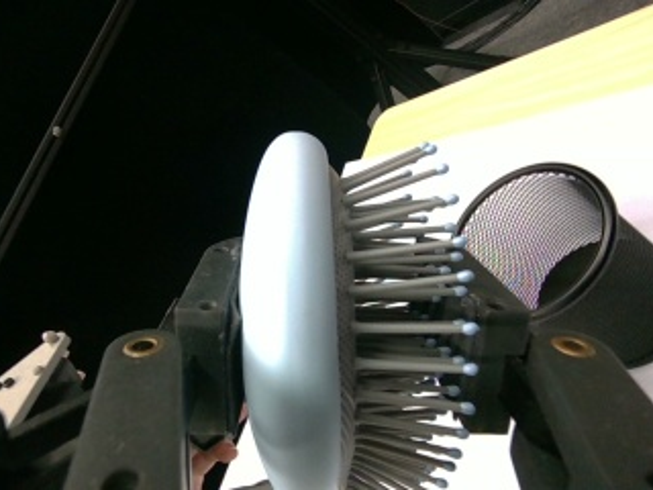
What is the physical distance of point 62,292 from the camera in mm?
996

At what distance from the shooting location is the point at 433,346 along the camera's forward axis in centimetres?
8.5

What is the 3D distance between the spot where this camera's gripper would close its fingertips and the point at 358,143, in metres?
1.48

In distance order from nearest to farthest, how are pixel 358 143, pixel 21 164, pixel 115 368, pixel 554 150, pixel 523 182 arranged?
pixel 115 368 → pixel 523 182 → pixel 554 150 → pixel 21 164 → pixel 358 143

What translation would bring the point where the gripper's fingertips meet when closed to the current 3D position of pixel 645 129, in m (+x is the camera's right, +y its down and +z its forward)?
(0.214, -0.084, 0.200)

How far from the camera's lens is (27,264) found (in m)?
0.94

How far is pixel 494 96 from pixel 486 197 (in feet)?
0.85

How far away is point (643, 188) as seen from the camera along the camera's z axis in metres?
0.30

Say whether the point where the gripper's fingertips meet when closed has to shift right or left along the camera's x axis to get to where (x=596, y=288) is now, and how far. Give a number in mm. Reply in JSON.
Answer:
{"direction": "right", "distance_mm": 119}

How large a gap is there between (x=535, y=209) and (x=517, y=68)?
26.8 centimetres

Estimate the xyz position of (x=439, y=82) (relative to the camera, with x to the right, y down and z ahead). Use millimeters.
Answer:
(419, -606, 1685)

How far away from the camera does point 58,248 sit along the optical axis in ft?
3.22

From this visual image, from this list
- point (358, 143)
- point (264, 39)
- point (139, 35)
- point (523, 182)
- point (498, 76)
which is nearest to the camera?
point (523, 182)

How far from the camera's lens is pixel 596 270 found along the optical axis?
0.652 feet

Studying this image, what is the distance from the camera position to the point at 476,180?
1.376ft

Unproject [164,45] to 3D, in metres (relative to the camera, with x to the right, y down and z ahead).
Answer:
(-0.416, -0.511, 1.105)

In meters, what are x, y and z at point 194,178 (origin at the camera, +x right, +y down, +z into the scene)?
(-0.358, -0.180, 1.181)

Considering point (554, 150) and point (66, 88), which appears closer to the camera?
point (554, 150)

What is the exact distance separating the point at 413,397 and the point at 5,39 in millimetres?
1181

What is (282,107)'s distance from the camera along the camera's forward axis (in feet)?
4.40

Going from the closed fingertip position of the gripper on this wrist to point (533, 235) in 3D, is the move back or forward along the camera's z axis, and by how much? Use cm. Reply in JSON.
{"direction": "forward", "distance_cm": 17.3}

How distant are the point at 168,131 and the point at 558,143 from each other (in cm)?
99.3

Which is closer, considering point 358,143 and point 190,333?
point 190,333

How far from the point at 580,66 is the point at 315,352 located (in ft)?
1.45

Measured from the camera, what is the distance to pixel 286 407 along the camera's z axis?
0.220ft

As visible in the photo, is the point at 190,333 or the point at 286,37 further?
the point at 286,37

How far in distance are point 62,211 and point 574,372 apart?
1126mm
